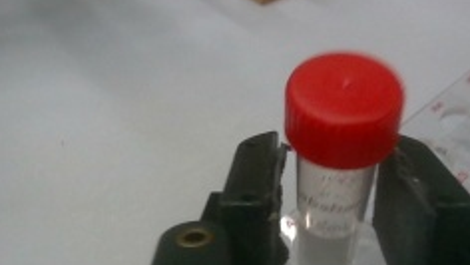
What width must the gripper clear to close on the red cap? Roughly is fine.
17 millimetres
